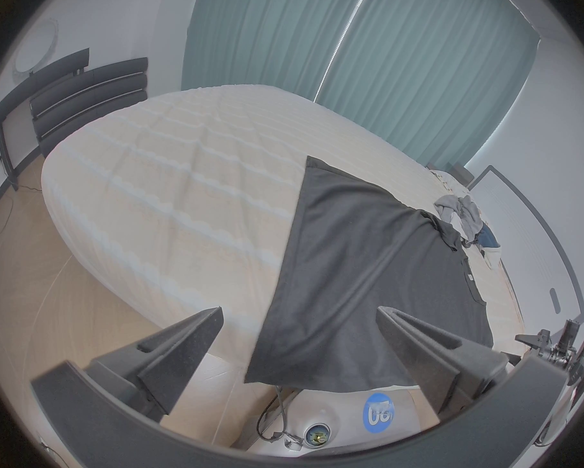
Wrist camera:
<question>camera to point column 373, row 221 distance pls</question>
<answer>~297 millimeters</answer>
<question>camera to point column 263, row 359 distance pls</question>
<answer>~132 millimeters</answer>
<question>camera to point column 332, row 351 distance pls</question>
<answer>~154 millimeters</answer>
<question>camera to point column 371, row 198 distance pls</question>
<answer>~349 millimeters</answer>
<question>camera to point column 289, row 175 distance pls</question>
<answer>~305 millimeters</answer>
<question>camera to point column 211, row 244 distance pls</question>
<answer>~178 millimeters</answer>
